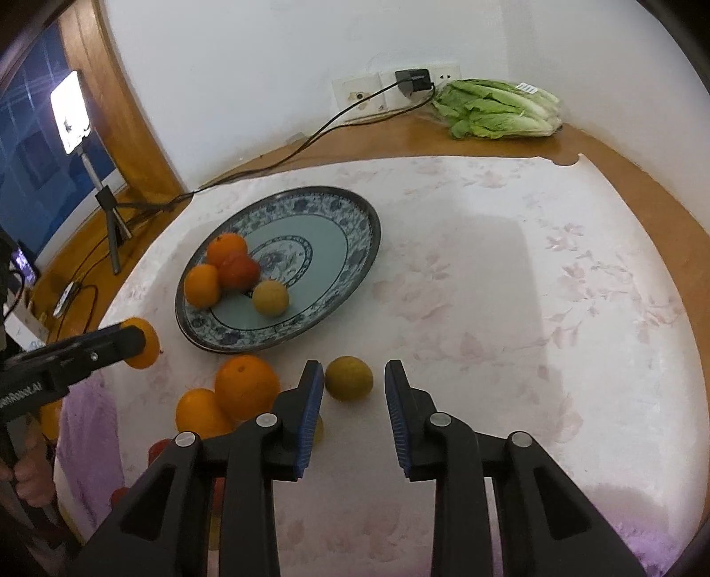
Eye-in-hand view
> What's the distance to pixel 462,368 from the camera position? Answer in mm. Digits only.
132
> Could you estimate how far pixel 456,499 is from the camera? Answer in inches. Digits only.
1.9
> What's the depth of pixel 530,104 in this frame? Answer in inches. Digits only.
9.9
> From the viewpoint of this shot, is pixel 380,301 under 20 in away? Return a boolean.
true
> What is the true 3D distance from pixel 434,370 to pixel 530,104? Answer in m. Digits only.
0.391
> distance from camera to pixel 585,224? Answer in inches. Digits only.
6.4
